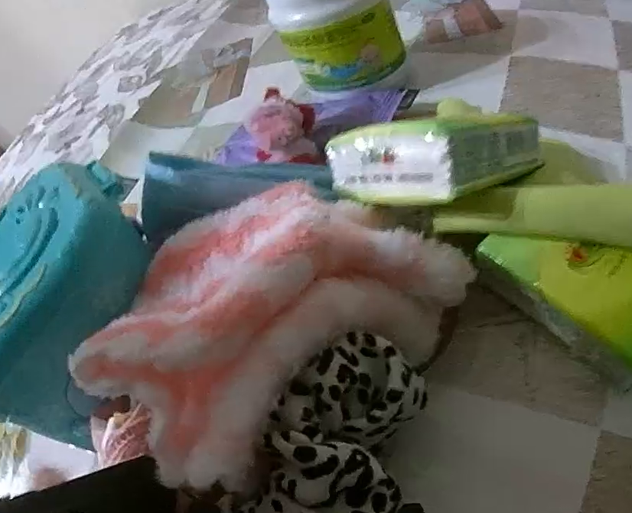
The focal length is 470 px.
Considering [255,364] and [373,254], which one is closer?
[255,364]

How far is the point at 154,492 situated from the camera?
0.308 feet

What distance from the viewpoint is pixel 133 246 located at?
0.131 metres

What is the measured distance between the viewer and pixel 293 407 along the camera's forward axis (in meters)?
0.101

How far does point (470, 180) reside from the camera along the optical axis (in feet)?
0.418

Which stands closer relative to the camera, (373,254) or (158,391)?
(158,391)

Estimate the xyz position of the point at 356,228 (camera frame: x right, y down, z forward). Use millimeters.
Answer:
(11, -8, 129)

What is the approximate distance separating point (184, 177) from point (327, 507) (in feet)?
0.352

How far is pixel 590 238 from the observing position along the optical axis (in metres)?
0.125

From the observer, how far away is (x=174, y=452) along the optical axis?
90mm

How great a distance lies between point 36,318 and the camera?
11.1 cm

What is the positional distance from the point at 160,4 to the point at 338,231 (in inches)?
25.33

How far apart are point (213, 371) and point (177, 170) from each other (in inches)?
3.04

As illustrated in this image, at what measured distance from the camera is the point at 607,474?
10.9cm

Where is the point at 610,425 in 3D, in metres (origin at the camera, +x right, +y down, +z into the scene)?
(0.092, 0.045, 0.117)

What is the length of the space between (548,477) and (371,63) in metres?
0.199

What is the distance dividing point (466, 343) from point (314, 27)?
15.9 cm

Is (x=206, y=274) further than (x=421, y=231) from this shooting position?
No

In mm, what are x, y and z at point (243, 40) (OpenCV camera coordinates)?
(-56, -185, 363)

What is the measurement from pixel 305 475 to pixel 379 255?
6.0 centimetres

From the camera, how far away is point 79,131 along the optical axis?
0.405m

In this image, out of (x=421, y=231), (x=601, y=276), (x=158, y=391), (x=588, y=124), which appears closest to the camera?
(x=158, y=391)

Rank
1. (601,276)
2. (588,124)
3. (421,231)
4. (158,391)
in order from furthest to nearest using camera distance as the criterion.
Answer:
(588,124) > (421,231) > (601,276) > (158,391)
